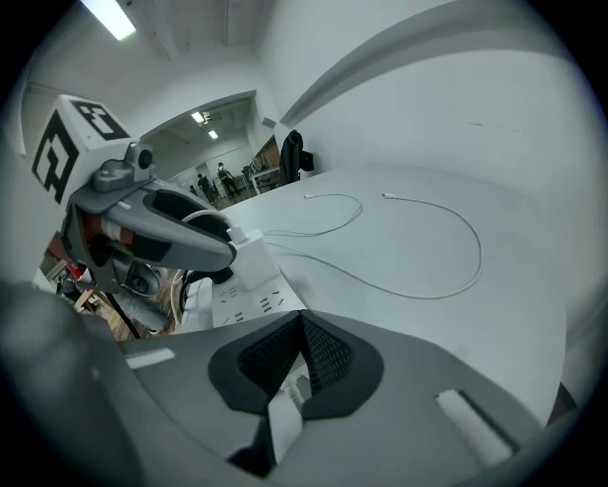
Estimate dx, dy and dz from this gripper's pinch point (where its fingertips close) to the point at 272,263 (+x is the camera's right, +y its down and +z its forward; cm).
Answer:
(-2.8, -2.9, 4.4)

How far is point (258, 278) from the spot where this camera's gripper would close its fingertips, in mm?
60

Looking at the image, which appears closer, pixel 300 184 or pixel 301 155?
pixel 300 184

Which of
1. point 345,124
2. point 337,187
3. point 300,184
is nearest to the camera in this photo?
point 337,187

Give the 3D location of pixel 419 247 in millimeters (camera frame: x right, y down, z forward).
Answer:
(172, 9, 181)

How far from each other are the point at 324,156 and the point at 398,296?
1.69 meters

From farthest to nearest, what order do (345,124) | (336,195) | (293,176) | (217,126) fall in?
(217,126)
(293,176)
(345,124)
(336,195)

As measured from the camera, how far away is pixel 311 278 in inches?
7.53

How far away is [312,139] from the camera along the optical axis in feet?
5.18

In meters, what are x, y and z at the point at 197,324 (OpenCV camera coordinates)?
(-0.153, 0.119, 0.160)

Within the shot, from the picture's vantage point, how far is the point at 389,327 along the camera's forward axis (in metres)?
0.11

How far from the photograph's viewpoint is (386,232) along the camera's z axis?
9.06 inches

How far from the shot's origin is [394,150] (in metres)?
0.74

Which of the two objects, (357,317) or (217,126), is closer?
(357,317)

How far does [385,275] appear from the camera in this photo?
163 millimetres

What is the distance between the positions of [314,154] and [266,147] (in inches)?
107.64

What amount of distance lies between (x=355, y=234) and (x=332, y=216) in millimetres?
95

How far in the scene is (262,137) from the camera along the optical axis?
322.5 centimetres

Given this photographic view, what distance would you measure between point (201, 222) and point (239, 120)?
20.086 ft

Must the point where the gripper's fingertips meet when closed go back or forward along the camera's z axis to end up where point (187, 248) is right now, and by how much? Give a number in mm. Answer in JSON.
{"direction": "back", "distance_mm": 24}

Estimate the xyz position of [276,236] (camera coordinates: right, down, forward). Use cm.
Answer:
(-6.0, -1.2, 31.0)

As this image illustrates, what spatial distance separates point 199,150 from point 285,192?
601.7 cm

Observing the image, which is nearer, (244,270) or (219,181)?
(244,270)

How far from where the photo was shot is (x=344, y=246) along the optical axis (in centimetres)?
22.8

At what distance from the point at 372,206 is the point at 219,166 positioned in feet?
19.64

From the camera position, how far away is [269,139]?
295.6 cm

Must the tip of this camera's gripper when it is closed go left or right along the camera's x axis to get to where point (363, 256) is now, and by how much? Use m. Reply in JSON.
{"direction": "right", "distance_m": 0.093}
